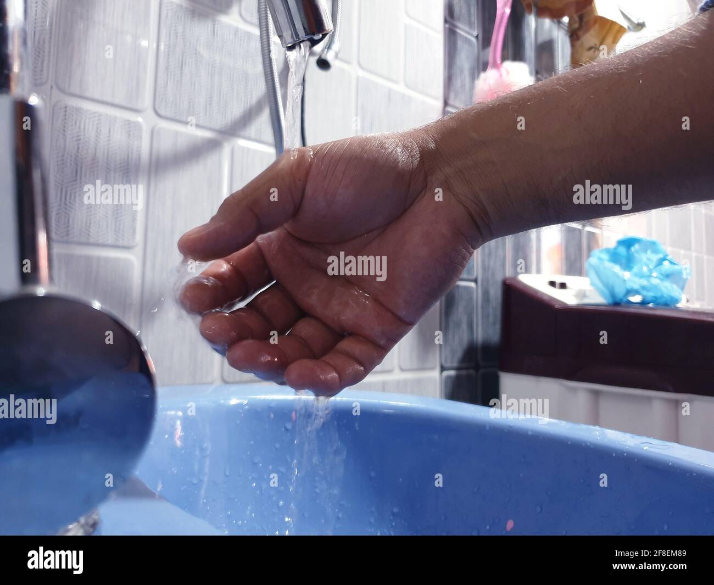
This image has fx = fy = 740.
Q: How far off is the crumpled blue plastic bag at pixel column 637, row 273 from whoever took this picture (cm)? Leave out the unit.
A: 122.8
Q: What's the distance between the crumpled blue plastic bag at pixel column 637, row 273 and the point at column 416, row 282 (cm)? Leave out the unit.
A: 62.3
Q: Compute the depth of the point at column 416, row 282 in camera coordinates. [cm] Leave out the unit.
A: 75.4
